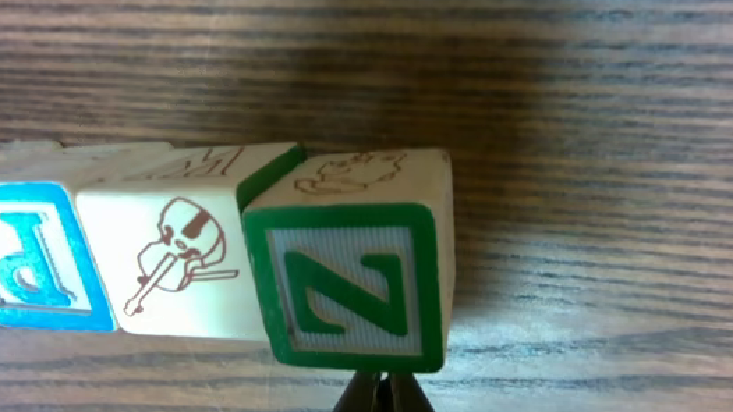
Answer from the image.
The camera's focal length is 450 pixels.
i need the depth for pixel (707, 66)
(in cm) Leave out the unit.
7.5
Not the pixel distance, the real one: how far is pixel (541, 277) from pixel (300, 394) (cm)? Leave out the unit.
7.2
How far does the camera sit from pixel (339, 224) (cm)? Leave out the unit.
6.8
Quick one: pixel (300, 394) or pixel (198, 294), which is farther out from the camera?
pixel (300, 394)
Looking at this photo, what's the depth of pixel (265, 116) (cm)? Leave out the unit.
9.6
What's the distance from my viewpoint to pixel (541, 277) (cm)? Leave out the unit.
9.5
Distance of pixel (351, 49) from the lens (cm)? Leave out the unit.
8.7
